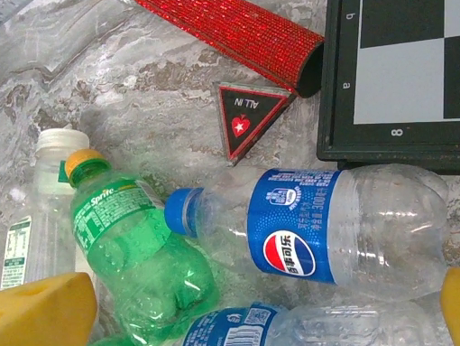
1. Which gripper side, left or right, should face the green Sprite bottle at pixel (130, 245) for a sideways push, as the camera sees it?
left
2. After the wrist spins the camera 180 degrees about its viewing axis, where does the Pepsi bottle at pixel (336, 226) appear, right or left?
left
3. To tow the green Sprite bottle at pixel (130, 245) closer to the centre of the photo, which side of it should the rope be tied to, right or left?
right
